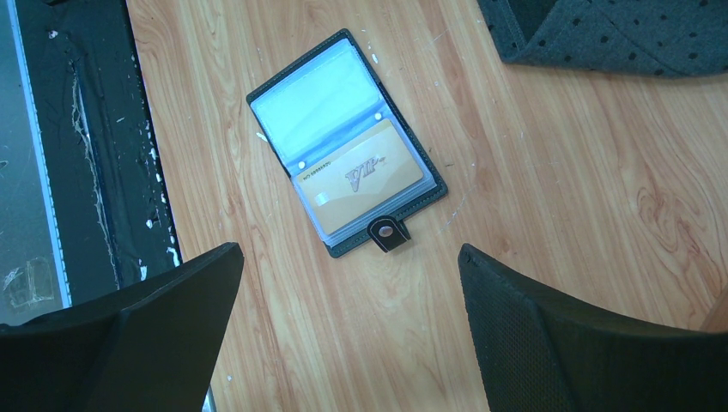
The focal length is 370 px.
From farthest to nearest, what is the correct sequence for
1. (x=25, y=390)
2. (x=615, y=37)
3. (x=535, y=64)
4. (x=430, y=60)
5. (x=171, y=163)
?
(x=171, y=163) > (x=430, y=60) > (x=535, y=64) > (x=615, y=37) > (x=25, y=390)

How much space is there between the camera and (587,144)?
0.259 m

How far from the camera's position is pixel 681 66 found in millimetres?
236

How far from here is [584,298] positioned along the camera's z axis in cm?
25.3

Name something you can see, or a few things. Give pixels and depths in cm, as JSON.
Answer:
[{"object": "tan card", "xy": [360, 176], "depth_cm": 27.7}]

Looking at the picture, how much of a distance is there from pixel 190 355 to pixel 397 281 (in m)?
0.191

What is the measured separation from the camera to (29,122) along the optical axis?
0.365 m

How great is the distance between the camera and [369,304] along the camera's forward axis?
0.932 feet

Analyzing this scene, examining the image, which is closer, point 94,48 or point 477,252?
point 477,252

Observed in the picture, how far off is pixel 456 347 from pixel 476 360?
1.6 cm

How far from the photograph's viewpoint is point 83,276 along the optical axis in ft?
1.110

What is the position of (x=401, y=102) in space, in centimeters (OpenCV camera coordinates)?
(3.2, -7.9, 29.0)

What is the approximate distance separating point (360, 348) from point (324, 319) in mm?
35

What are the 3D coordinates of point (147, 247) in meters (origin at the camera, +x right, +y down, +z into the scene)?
(-0.192, 0.039, 0.330)

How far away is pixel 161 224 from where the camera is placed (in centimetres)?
32.9

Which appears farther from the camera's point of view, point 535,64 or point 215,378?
point 215,378

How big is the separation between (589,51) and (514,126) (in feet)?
0.212

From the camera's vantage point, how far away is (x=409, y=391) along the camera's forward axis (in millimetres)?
273
